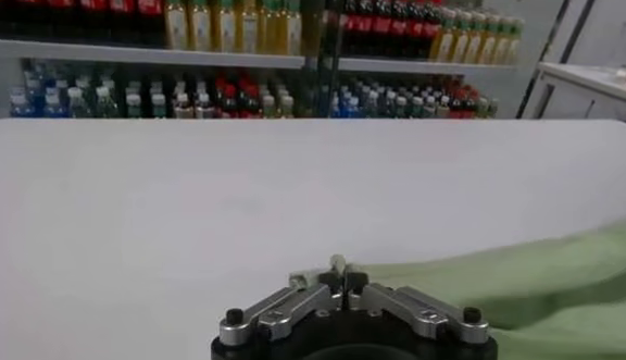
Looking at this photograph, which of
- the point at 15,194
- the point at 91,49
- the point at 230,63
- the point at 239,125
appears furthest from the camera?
the point at 230,63

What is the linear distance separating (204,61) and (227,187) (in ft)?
2.860

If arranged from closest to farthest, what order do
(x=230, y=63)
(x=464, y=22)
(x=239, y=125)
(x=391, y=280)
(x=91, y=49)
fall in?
1. (x=391, y=280)
2. (x=239, y=125)
3. (x=91, y=49)
4. (x=230, y=63)
5. (x=464, y=22)

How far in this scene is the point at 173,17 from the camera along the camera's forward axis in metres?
1.073

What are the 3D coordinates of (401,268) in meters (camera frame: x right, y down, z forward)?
(0.079, 0.079, 0.317)

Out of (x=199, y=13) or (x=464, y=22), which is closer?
(x=199, y=13)

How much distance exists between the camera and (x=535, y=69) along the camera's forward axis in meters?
1.510

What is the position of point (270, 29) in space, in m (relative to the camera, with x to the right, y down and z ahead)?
(-0.140, -0.490, 1.190)

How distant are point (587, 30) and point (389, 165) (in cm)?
271.2

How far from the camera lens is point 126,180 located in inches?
14.84

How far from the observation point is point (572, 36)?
93.90 inches

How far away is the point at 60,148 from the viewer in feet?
1.348

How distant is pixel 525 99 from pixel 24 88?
74.15 inches

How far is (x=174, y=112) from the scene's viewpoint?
120.0 centimetres

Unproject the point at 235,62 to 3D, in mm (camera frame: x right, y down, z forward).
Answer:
(-250, -376, 1169)

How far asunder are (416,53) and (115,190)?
4.314 ft

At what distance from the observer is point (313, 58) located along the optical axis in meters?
1.196

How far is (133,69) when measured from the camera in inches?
51.00

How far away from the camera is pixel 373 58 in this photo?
1.321 meters

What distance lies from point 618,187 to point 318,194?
18.48 inches

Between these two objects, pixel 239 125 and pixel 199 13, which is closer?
pixel 239 125

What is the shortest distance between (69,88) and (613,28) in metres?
3.153

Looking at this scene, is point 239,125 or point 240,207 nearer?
point 240,207
